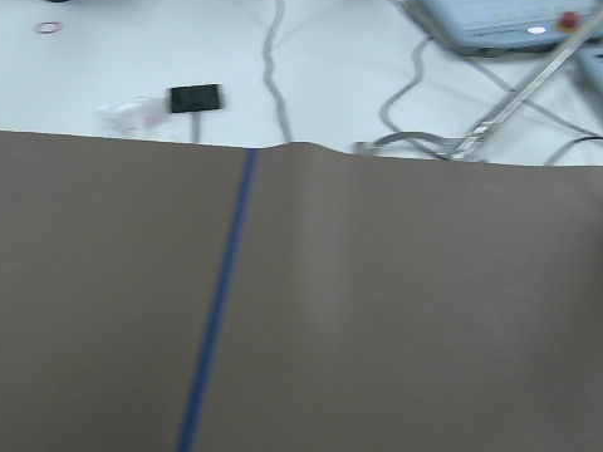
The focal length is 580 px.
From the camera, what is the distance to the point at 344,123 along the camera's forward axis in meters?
0.753

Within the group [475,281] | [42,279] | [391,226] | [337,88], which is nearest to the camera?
[42,279]

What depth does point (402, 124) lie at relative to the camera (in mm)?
754

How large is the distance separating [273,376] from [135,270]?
0.143m

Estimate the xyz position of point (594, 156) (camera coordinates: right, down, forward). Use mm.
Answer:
(348, -83, 714)

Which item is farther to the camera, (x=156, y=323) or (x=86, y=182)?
(x=86, y=182)

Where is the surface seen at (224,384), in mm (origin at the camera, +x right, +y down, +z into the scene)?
(-53, 109, 403)

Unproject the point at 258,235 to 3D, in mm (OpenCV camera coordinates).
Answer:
(-37, 8, 501)

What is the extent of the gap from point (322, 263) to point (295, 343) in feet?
0.265

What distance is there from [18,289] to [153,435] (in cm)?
16.4

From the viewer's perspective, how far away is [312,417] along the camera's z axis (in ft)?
1.291

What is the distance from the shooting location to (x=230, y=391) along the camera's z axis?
0.401 meters

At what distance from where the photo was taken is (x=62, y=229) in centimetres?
48.7

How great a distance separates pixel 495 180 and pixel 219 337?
1.022ft

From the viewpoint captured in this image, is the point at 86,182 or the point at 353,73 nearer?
the point at 86,182

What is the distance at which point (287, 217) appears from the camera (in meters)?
0.518

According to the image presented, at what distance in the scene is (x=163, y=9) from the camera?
2.990 ft

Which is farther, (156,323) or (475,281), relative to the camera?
(475,281)

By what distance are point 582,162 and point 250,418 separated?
20.41 inches

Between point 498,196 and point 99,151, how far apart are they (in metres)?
0.384

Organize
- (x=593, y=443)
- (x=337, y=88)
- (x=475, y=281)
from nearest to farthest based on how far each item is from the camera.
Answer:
(x=593, y=443), (x=475, y=281), (x=337, y=88)

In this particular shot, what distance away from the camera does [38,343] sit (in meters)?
0.411

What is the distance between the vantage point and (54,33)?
2.765 feet
